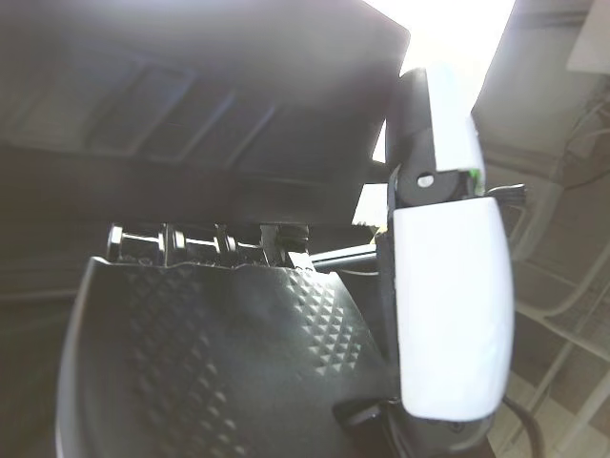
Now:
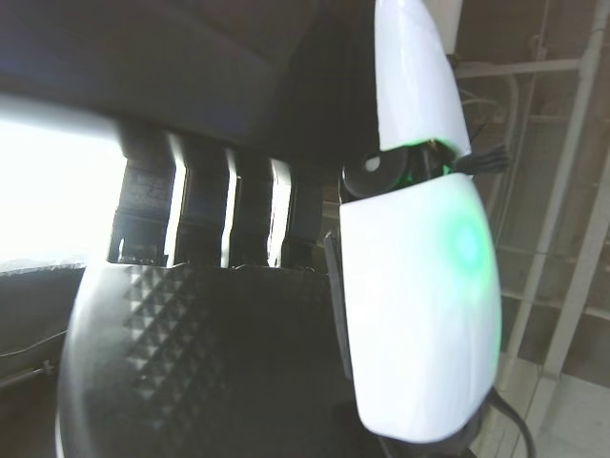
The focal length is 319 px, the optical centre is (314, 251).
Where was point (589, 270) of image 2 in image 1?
out of view
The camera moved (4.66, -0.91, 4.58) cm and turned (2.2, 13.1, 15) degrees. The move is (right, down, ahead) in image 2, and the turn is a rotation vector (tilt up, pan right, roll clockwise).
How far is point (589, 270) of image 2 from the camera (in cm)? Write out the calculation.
Same point in image 1: out of view, so can't triangulate
Depth ≈ 195.8 cm
